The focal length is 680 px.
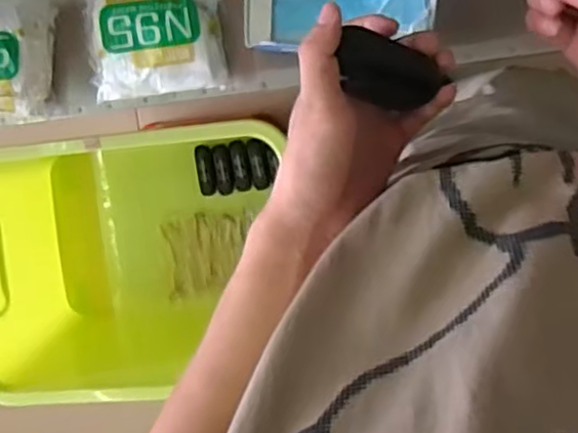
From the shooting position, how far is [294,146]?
15.75 inches

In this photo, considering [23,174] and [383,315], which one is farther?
[23,174]

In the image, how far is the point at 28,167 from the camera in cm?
114.9

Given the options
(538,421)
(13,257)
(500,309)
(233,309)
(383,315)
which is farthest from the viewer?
(13,257)

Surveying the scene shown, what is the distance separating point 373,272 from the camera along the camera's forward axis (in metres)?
0.368

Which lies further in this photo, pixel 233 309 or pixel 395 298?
pixel 233 309

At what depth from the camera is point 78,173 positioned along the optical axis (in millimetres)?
1308

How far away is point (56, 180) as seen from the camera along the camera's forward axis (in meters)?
1.247

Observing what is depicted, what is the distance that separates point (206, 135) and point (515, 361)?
957 mm

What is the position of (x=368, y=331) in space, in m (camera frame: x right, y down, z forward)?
(0.038, 0.054, 0.345)

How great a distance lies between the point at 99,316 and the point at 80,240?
0.514 feet

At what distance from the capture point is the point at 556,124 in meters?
0.578

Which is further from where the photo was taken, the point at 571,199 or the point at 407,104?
the point at 407,104

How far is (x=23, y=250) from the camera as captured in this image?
1.132m

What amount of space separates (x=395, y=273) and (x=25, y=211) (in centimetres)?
93.1

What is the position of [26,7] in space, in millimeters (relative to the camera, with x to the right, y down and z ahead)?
(-275, -217, 671)

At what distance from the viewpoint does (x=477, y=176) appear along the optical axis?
1.271 feet

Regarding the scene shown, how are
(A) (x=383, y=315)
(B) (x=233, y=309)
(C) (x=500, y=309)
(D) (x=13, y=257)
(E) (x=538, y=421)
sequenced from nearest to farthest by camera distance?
(E) (x=538, y=421), (C) (x=500, y=309), (A) (x=383, y=315), (B) (x=233, y=309), (D) (x=13, y=257)

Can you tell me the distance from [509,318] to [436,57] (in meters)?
0.192

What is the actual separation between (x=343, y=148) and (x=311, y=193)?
0.033 metres

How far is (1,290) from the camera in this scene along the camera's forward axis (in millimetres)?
1070

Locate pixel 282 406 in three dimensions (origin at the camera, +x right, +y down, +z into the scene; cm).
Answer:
(-0.4, 8.5, 32.3)

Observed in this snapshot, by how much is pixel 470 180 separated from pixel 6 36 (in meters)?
0.508
